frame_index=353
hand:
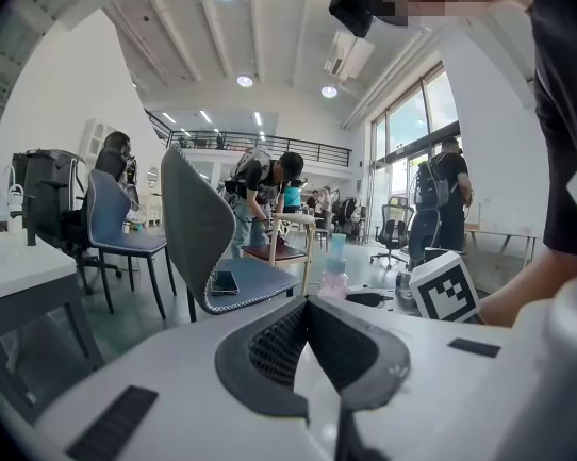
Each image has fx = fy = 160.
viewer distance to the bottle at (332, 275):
0.7 ft.
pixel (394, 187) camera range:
12.4 ft.
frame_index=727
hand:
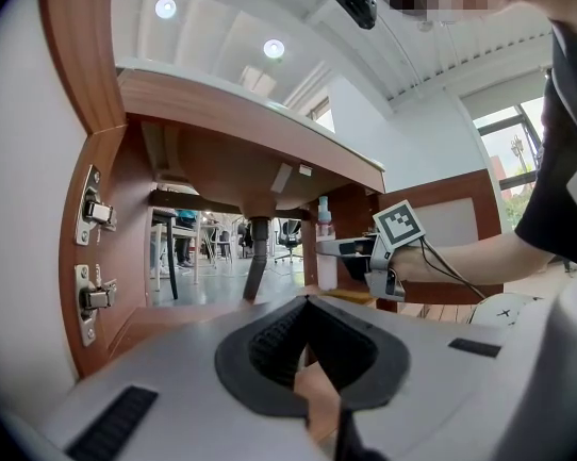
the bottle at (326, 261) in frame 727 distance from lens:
1.0 ft.
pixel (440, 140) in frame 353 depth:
6.7 ft.
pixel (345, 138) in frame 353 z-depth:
18.4 ft.
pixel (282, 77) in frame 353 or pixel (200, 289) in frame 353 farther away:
Pixel (282, 77) in frame 353.
